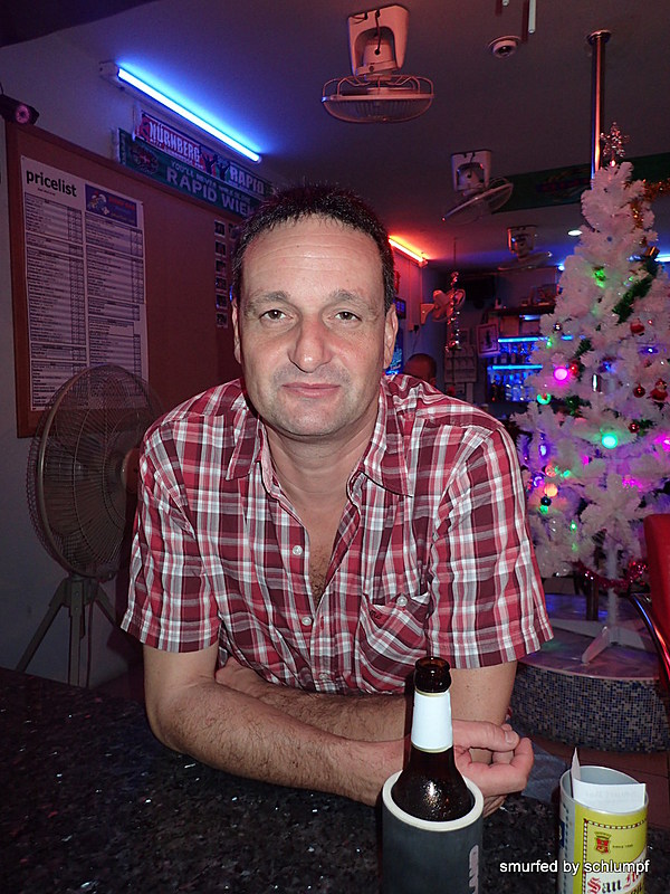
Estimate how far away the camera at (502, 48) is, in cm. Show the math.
Opposite edges: (490, 53), (519, 38)
Actual size ≈ 13.5 cm
Size in the image = √((519 − 490)² + (53 − 38)²) = 33 px
Focal length ≈ 640 px
Distance from the camera = focal length × actual size / size in the image = 640 × 13.5 / 33 = 261.8 cm
